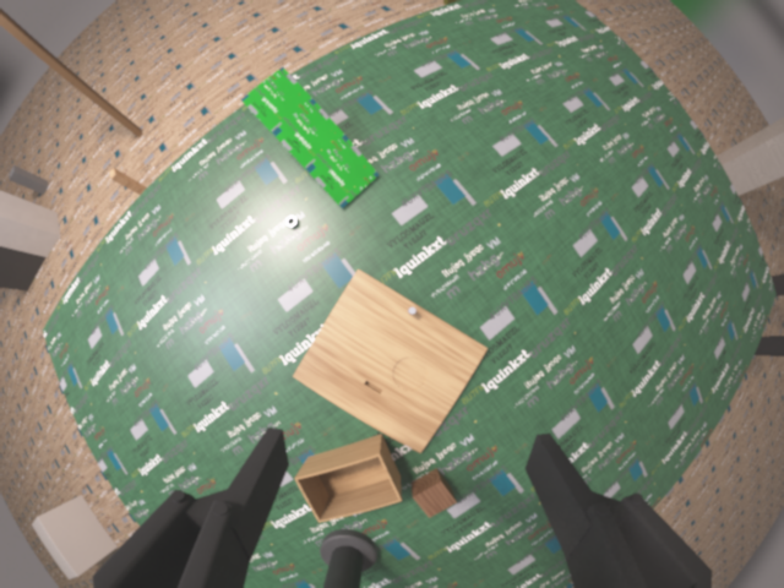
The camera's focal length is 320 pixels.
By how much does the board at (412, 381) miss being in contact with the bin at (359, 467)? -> About 6 mm
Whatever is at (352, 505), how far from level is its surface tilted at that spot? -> About 90 deg
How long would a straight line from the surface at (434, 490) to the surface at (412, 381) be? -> About 155 mm
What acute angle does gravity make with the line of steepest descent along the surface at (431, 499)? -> About 90 deg
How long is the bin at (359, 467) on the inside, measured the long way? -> About 110 mm
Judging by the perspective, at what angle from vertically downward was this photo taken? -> About 5 deg
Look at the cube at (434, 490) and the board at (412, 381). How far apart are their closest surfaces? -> About 39 mm
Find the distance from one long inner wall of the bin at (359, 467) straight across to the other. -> About 67 mm
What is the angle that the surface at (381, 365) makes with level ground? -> About 0 deg
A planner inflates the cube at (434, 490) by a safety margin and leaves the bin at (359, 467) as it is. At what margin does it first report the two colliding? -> About 20 mm
